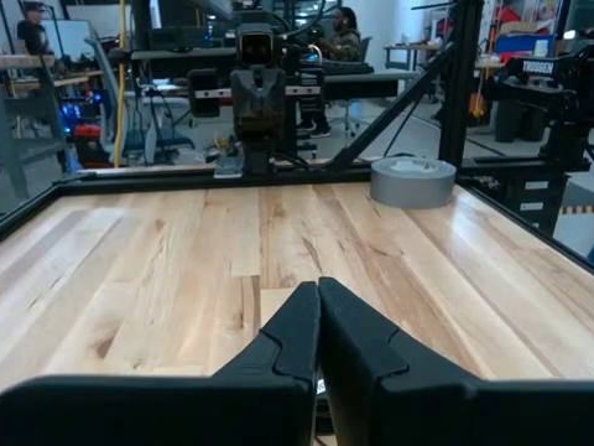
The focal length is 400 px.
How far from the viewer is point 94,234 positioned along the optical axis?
55.9cm

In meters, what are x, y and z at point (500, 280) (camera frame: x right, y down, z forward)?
(0.223, 0.063, 0.444)

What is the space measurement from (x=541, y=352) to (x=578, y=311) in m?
0.084

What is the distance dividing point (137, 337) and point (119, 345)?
1.7 centimetres

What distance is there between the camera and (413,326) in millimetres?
380

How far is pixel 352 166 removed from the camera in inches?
30.66

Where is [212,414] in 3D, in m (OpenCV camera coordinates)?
(-0.007, 0.017, 0.035)

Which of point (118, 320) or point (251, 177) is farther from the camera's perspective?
point (251, 177)

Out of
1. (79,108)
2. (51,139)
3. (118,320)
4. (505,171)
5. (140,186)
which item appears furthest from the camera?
(79,108)

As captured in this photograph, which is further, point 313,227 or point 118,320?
point 313,227

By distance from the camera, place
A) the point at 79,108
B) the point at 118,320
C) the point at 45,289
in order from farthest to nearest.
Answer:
the point at 79,108, the point at 45,289, the point at 118,320

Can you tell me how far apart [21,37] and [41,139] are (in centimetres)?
104.3

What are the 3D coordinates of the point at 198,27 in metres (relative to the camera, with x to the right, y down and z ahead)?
(-0.261, -0.515, 1.051)

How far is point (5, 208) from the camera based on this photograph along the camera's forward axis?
8.166ft

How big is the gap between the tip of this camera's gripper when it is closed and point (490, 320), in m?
0.337

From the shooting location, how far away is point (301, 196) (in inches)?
26.51

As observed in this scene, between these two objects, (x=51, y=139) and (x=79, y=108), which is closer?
(x=51, y=139)

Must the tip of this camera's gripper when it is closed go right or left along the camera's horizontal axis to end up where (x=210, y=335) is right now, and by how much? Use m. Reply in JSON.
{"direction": "left", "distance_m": 0.087}

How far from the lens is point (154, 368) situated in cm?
33.5

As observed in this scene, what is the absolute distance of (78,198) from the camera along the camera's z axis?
0.686 meters

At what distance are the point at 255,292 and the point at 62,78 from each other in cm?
352.1

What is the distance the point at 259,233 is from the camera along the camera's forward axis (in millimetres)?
555

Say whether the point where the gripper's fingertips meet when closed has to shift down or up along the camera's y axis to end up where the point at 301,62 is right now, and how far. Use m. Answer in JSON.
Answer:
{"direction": "up", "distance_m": 0.253}

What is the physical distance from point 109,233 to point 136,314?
0.208m

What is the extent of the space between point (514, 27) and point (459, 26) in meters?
4.374

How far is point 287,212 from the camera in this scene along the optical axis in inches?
24.21

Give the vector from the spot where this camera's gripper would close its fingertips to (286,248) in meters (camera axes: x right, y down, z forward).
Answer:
(-0.021, 0.012, 0.404)
